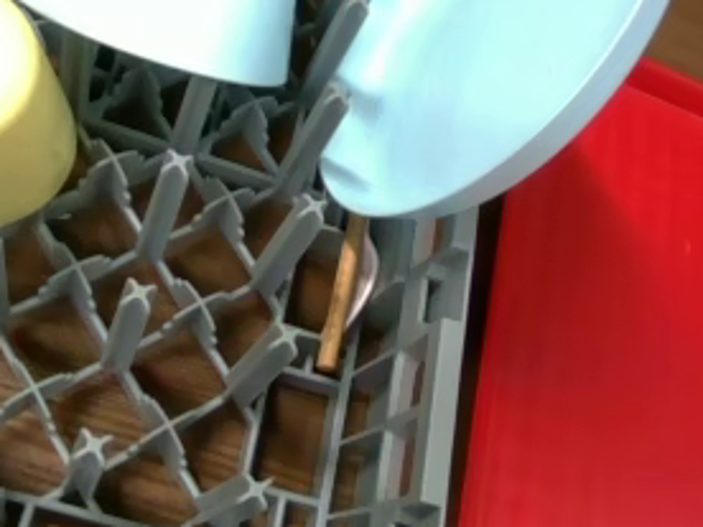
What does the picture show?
A gray plastic dish rack holds pale blue dishware, a yellow cup-like item, a thin wooden stick and a shiny metal utensil, with a bright red surface to the right.
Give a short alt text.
Dishes and utensils in a gray rack
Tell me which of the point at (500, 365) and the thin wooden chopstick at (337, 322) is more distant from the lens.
the point at (500, 365)
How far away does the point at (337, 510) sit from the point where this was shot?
34.3 cm
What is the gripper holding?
No gripper is visible in the photo, so nothing can be seen being held.
